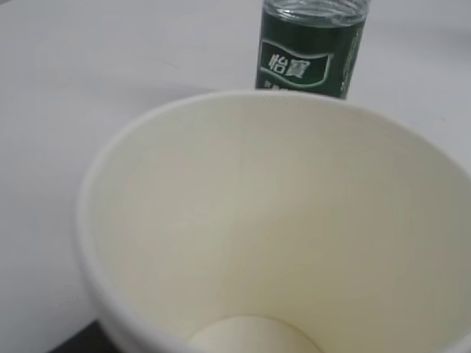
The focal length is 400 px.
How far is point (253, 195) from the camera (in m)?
0.119
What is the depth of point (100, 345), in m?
0.079
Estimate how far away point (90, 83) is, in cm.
29.9
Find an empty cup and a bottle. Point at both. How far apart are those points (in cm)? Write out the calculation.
Empty cup: pixel (294, 246), depth ~ 12.9 cm
Bottle: pixel (311, 49), depth ~ 20.6 cm
Gap across the image ~ 9.0 cm
Depth gap = 20.6 - 12.9 = 7.7 cm
Distance = sqrt(gap across the image**2 + depth gap**2) = sqrt(9.0**2 + 7.7**2) = 11.8 cm
